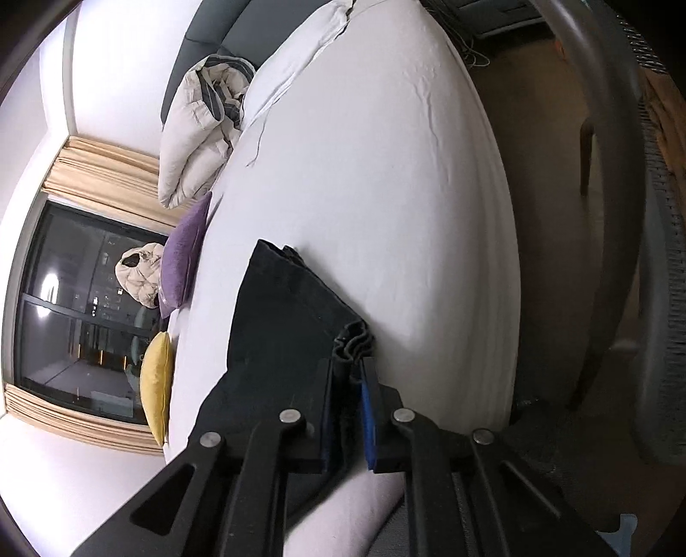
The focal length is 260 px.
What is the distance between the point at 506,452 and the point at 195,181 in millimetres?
1720

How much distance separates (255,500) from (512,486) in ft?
0.223

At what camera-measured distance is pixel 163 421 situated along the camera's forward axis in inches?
30.13

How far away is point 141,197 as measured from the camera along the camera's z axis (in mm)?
1990

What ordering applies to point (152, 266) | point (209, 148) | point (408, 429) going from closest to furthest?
point (408, 429) < point (209, 148) < point (152, 266)

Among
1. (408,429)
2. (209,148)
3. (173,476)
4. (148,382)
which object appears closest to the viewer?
(173,476)

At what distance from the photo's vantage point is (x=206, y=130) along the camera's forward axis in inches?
39.78

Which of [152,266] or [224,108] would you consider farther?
[152,266]

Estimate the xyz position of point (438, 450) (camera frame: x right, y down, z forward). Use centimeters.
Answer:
(2.7, 4.3, 6.1)

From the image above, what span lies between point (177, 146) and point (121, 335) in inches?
92.91

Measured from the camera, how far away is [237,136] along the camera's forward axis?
114.0 cm

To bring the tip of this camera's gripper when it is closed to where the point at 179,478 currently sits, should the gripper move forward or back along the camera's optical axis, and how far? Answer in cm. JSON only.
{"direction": "back", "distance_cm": 8.1}

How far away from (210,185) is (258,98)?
2.083ft

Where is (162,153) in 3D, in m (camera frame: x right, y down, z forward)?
(-1.060, -0.846, 1.122)

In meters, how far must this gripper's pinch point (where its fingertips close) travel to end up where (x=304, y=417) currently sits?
0.051

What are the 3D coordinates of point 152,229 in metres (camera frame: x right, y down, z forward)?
(-1.927, -0.675, 2.124)

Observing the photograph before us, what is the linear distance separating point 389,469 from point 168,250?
976 mm

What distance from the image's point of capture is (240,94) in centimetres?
109.1

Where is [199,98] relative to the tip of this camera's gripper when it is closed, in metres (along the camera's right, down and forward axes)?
(-0.756, -1.089, 0.821)

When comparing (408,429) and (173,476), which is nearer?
(173,476)

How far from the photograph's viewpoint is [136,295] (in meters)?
1.842

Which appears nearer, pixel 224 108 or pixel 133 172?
pixel 224 108

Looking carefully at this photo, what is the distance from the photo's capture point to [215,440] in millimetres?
64

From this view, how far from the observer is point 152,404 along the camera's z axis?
0.753 meters

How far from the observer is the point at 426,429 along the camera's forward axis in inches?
2.76

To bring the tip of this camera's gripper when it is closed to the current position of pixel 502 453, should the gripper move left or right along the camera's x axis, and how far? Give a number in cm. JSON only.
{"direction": "right", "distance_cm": 4.7}

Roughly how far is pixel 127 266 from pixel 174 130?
4.637ft
